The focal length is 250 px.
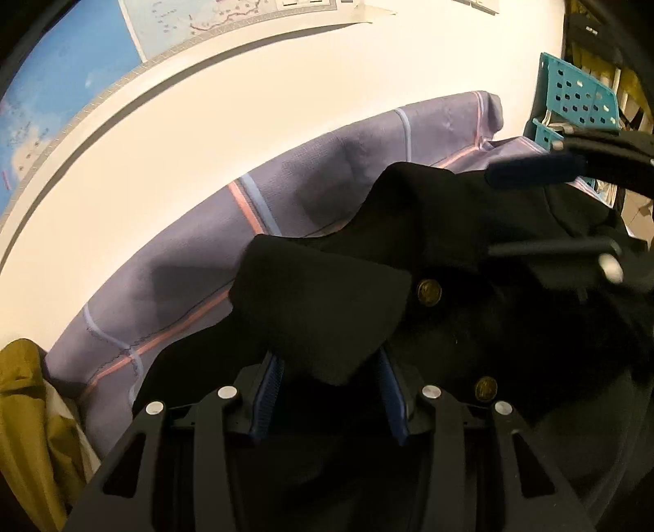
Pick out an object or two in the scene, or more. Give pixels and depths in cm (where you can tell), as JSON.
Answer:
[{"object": "black coat", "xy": [319, 310], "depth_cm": 10.1}, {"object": "purple plaid sheet", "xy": [197, 262], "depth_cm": 16.0}, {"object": "teal basket", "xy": [573, 93]}, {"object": "mustard garment", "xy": [24, 409]}]

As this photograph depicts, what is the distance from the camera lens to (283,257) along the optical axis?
4.76 inches

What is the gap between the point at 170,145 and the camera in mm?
116

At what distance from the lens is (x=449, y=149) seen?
240 millimetres

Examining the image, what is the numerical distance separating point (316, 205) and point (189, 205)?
96mm

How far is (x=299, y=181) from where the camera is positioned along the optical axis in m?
0.17

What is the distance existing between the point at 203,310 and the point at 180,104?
0.480ft

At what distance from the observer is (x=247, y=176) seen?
6.25 inches

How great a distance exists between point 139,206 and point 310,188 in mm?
127

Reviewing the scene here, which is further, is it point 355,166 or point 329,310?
point 355,166

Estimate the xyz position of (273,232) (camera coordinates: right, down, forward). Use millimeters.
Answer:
(-39, -34, 181)

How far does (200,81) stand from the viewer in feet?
0.32

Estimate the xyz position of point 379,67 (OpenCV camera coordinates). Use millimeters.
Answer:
(45, -179, 151)

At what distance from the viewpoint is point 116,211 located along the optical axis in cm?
11.6

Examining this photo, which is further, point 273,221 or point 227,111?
point 273,221

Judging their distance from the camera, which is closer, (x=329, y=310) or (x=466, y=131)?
(x=329, y=310)

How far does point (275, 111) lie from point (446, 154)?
20.5 cm

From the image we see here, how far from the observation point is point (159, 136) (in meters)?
0.11
